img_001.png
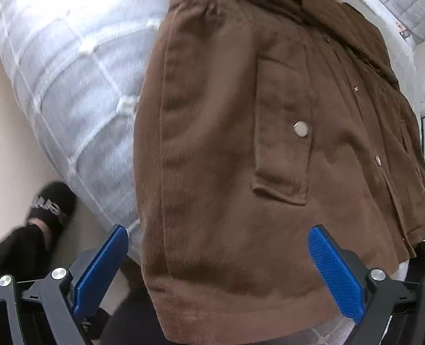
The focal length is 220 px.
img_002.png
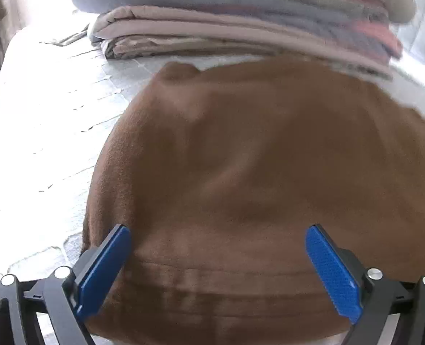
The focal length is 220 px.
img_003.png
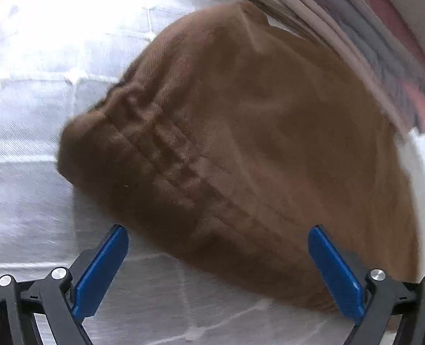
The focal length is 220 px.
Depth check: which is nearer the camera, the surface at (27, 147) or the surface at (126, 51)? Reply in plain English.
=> The surface at (27, 147) is closer.
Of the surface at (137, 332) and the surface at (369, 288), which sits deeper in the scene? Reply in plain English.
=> Farther: the surface at (137, 332)
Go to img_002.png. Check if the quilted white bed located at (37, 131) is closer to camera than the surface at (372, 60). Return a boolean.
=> True
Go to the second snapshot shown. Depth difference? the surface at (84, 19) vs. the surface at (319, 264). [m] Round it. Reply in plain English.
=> Something like 0.51 m.
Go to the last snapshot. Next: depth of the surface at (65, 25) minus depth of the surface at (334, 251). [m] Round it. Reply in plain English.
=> Depth difference is 0.10 m.
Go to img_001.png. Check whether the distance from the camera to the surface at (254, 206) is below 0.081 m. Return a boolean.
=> False
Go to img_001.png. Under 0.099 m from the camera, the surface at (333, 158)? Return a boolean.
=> False
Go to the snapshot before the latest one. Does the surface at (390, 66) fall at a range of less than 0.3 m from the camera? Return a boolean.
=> False
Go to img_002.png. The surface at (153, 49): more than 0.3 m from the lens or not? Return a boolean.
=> True
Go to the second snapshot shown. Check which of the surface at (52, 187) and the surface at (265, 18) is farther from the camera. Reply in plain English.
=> The more distant is the surface at (265, 18).
